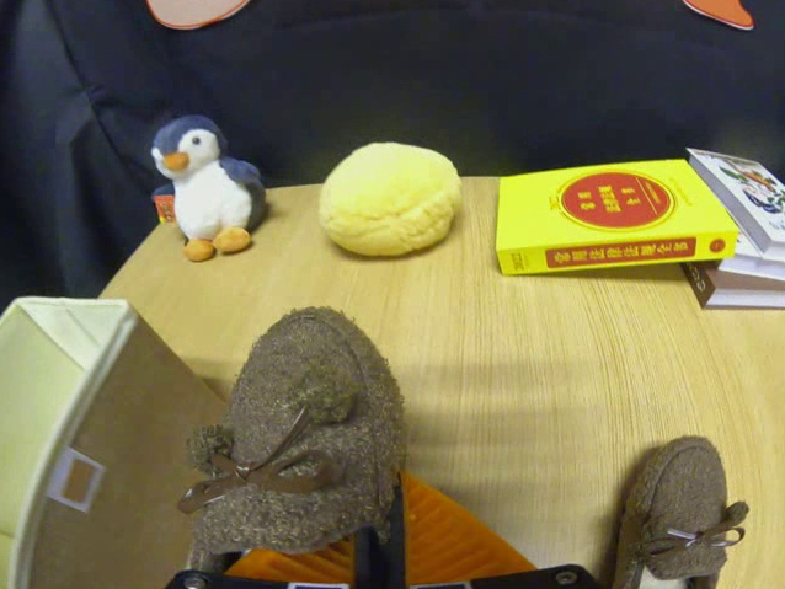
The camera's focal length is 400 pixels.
Q: If the yellow book were moved slightly rightward in the frame, would it get farther from the plush penguin in the image?
(A) no
(B) yes
A: B
Q: Loading items starting from the right side of the image, is the yellow book loaded before or after the plush penguin?
(A) after
(B) before
A: B
